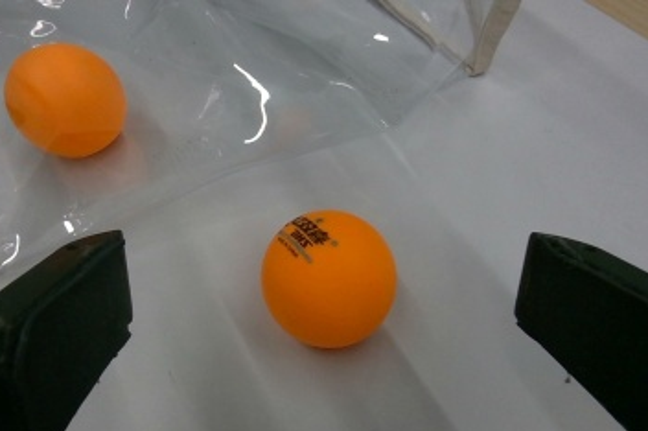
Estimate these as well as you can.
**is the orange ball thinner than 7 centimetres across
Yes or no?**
Yes.

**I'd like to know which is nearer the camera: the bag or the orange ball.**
The orange ball is closer.

